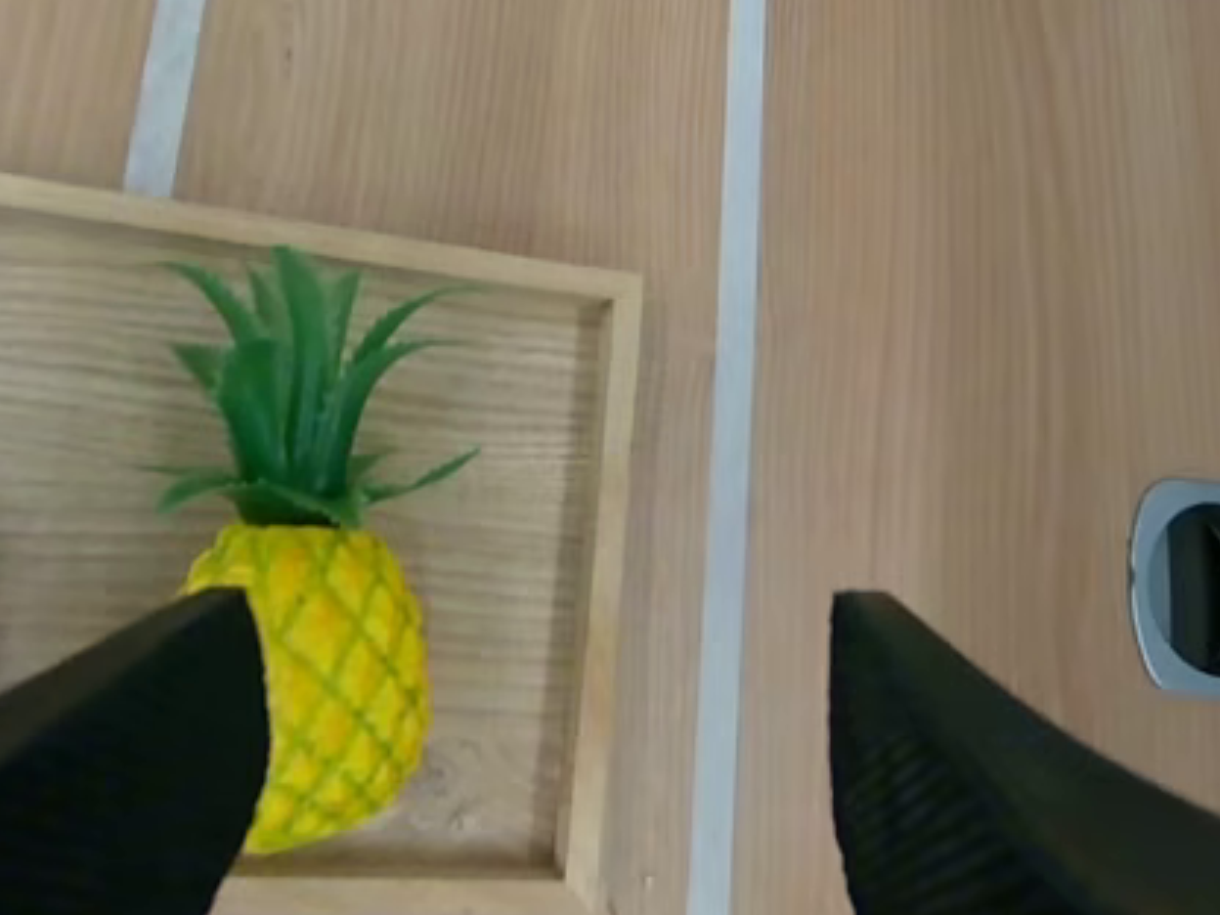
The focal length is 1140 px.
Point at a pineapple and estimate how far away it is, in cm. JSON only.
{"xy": [344, 681], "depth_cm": 22.7}
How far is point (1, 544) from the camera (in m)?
0.262
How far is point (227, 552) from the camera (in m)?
0.236
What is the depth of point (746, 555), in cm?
32.3
